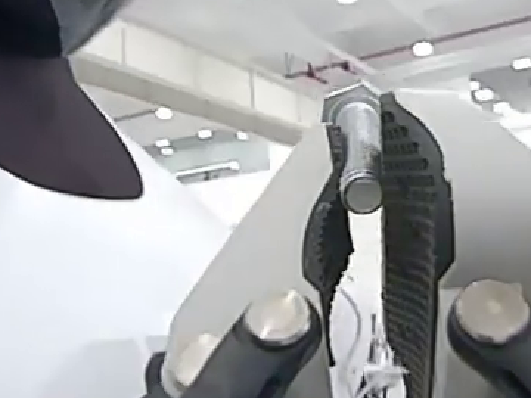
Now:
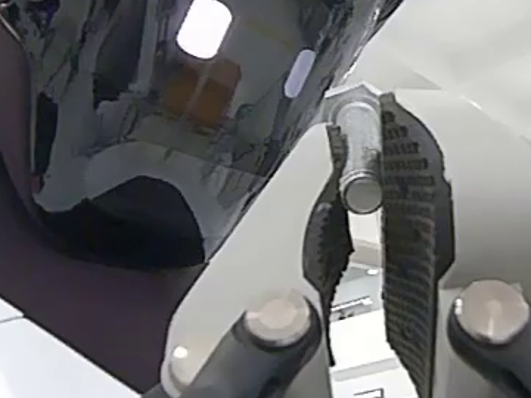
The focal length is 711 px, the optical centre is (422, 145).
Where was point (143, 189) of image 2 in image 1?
out of view
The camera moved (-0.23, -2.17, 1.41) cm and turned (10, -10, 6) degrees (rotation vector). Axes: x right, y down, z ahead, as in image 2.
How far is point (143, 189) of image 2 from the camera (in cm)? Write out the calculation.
In image 1: out of view, so can't triangulate
Estimated depth ≈ 29.5 cm
